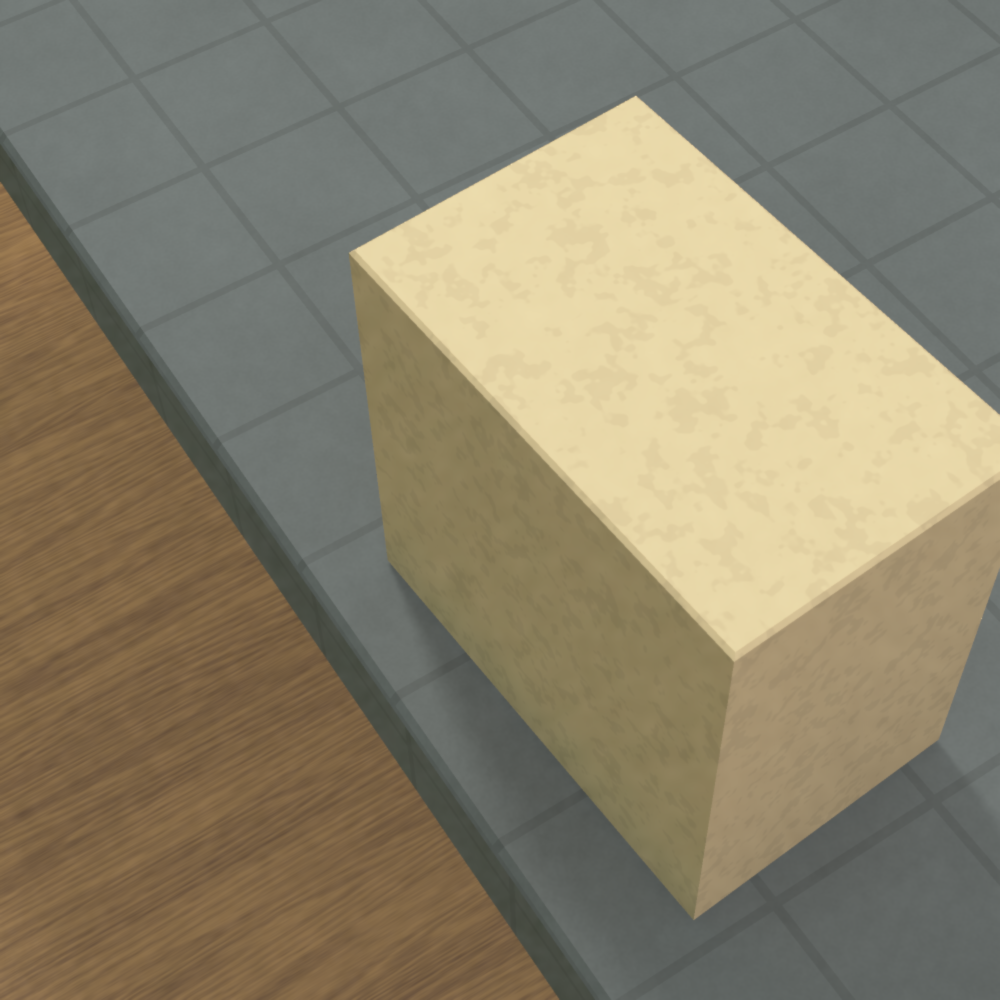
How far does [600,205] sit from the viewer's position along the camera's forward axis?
0.325 metres

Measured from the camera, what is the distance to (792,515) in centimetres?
28.7

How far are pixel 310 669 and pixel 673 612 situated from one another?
1074 mm

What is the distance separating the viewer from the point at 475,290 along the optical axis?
0.314 m

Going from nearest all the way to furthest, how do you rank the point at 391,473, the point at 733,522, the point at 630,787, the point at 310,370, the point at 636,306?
the point at 733,522 < the point at 636,306 < the point at 630,787 < the point at 391,473 < the point at 310,370

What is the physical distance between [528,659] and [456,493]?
36 mm

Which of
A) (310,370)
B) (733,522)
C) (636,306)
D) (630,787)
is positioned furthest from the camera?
(310,370)

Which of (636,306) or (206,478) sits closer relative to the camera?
(636,306)

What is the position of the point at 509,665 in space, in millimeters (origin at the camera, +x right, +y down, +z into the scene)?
(2, 32, 365)

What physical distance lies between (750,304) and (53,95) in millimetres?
241

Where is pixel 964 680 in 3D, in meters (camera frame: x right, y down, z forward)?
(0.093, 0.036, 0.379)

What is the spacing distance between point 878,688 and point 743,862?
44 mm

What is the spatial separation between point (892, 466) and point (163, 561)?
1146mm

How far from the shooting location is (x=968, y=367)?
0.425m

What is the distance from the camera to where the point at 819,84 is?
0.478 metres

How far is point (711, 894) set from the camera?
1.137 feet

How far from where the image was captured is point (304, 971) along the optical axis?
3.978 ft

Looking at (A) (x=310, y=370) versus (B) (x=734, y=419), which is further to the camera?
(A) (x=310, y=370)

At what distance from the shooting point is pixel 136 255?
0.450m

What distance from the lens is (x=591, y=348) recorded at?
12.07 inches

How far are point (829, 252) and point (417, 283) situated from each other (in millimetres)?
161

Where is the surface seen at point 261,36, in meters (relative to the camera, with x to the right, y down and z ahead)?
(-0.062, -0.120, 0.493)

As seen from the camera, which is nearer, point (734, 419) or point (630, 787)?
point (734, 419)
